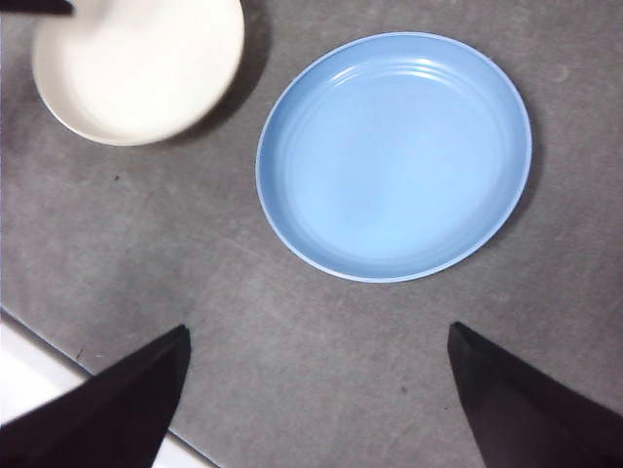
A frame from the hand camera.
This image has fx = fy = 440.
I want the one farther from the camera, the white plate at pixel (x=128, y=72) or the blue plate at pixel (x=394, y=148).
(1) the white plate (2) the blue plate
Answer: (1)
What would you say the width of the blue plate at pixel (x=394, y=148) is?
(1) 1.55 meters (2) 0.39 meters (3) 0.78 meters (4) 0.20 meters
Answer: (4)
